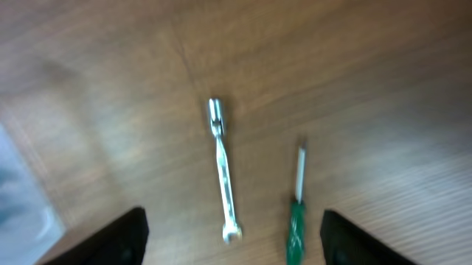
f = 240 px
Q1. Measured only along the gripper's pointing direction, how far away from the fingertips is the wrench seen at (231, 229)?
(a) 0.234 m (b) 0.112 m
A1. b

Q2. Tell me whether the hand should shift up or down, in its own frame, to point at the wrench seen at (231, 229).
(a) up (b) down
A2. b

